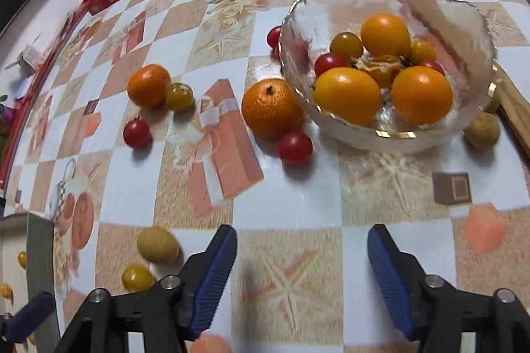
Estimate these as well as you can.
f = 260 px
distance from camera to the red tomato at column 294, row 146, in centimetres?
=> 14.4 cm
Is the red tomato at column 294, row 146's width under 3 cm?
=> yes
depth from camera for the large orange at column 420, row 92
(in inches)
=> 4.9 in
